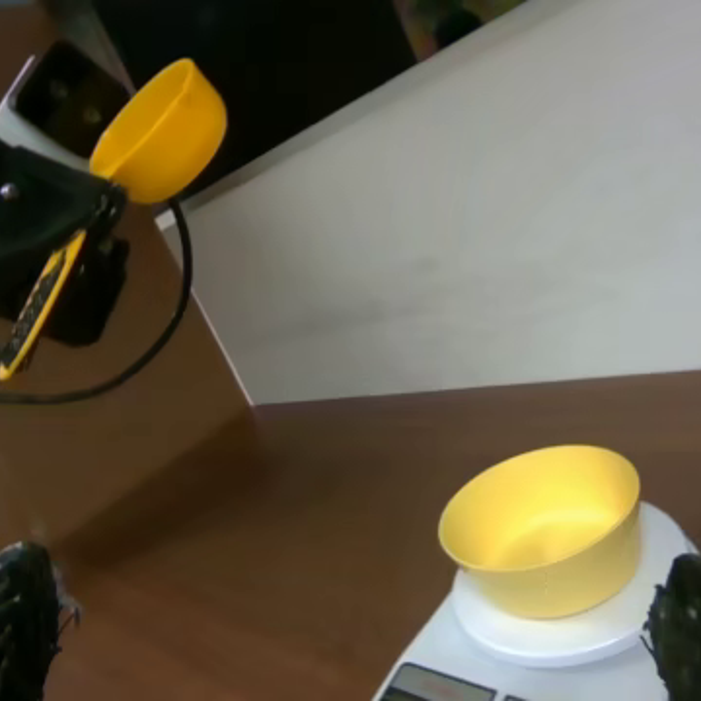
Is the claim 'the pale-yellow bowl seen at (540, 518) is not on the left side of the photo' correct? Yes
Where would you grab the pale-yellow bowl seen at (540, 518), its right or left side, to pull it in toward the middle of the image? Left
